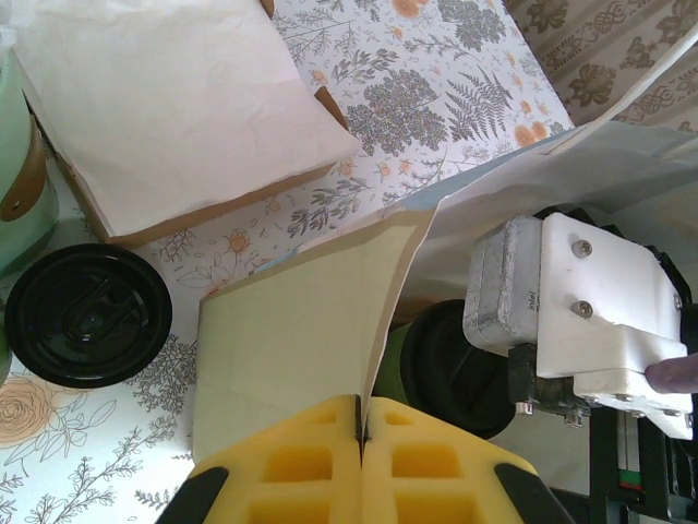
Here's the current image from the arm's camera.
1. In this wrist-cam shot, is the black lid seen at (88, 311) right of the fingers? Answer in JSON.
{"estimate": false}
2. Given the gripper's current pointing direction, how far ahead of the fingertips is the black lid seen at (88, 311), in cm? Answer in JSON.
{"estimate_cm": 16.3}
